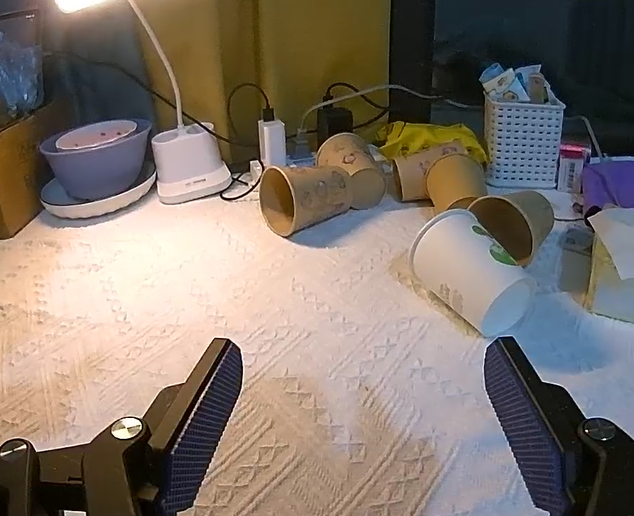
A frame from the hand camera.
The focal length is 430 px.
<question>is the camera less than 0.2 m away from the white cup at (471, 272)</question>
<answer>no</answer>
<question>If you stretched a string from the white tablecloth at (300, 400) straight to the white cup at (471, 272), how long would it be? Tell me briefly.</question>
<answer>About 0.145 m, straight-line.</answer>
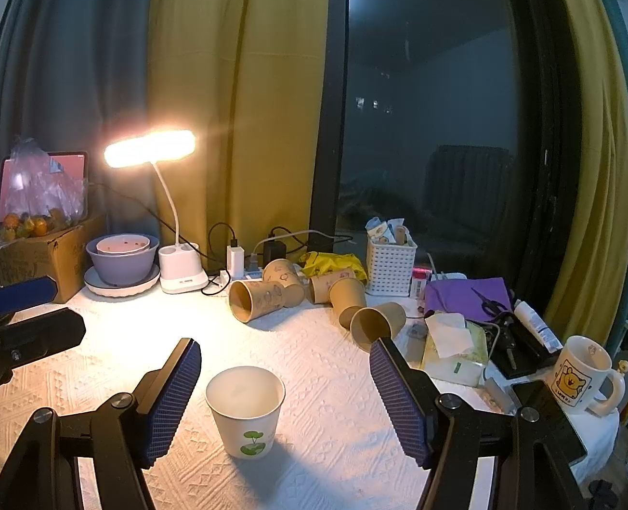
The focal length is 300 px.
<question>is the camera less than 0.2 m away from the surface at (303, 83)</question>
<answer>no</answer>
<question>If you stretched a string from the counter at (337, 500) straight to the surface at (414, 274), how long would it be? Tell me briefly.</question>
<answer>About 0.504 m, straight-line.</answer>
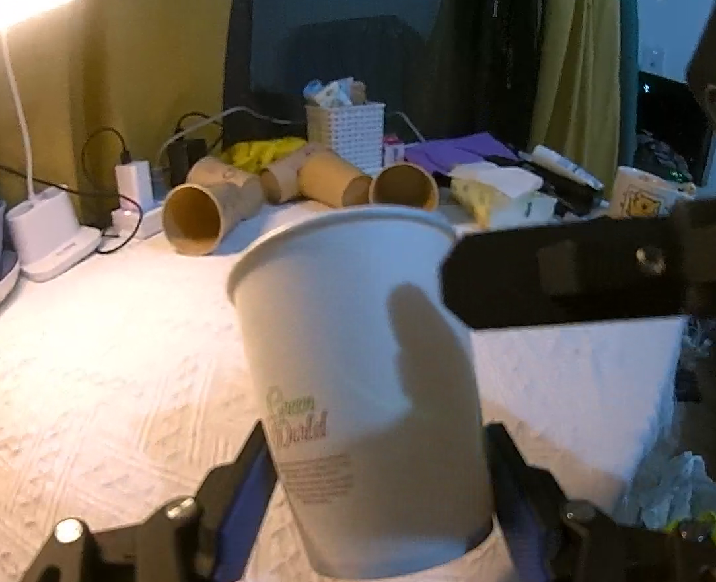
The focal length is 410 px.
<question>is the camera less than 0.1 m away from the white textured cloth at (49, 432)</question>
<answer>no</answer>
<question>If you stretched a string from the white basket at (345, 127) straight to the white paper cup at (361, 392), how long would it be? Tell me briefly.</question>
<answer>About 0.567 m, straight-line.</answer>
